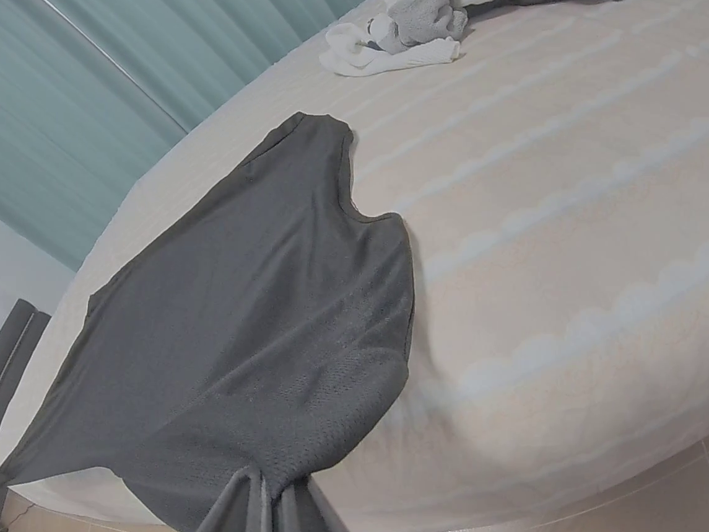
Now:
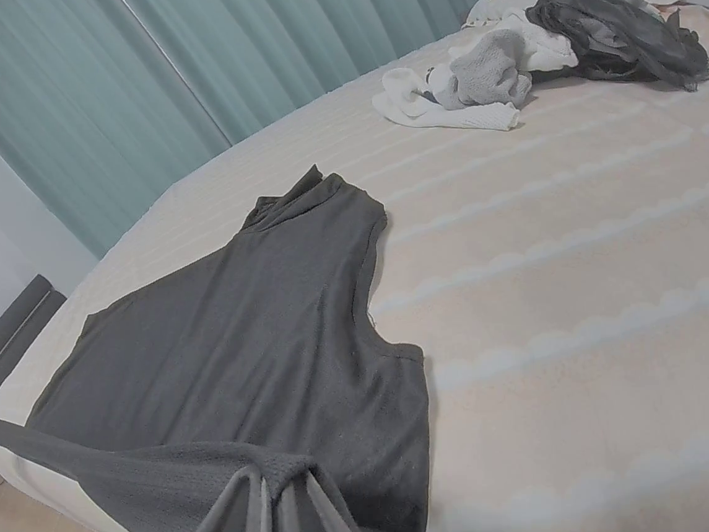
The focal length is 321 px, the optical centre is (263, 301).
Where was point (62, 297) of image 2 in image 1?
[47, 316]
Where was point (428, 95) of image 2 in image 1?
[371, 44]
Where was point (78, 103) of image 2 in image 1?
[28, 120]
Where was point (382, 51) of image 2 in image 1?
[322, 17]
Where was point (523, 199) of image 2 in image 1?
[473, 115]
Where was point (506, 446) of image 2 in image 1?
[500, 309]
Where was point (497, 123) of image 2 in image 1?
[440, 57]
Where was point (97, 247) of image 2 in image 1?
[71, 261]
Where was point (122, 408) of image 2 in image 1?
[135, 384]
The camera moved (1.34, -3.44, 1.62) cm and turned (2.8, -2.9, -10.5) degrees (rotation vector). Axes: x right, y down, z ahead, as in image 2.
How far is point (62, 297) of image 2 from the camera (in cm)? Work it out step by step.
Match in image 1: (47, 316)
Lens distortion: too large to triangulate
Depth ~ 227.1 cm
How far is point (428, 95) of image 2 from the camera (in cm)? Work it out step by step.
Match in image 1: (371, 44)
Lens distortion: too large to triangulate
Depth ~ 41.5 cm
